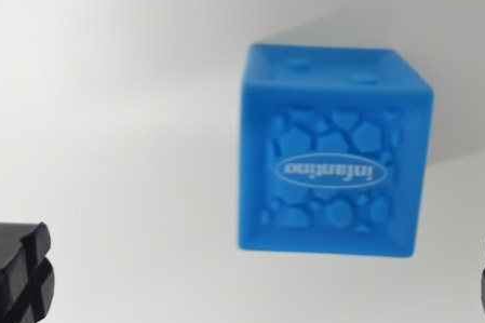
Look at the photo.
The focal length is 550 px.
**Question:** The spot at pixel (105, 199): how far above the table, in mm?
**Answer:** About 0 millimeters.

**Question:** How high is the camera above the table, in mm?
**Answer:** About 197 millimeters.

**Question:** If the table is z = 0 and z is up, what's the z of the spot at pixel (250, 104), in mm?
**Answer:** About 52 millimeters.

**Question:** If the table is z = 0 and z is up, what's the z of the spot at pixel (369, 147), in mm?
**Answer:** About 51 millimeters.

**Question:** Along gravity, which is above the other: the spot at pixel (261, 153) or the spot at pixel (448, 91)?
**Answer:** The spot at pixel (261, 153).

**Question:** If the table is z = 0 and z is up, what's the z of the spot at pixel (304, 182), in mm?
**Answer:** About 52 millimeters.

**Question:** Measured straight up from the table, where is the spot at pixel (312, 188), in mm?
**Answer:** About 52 millimeters.

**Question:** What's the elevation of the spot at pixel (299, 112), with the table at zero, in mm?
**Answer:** About 51 millimeters.

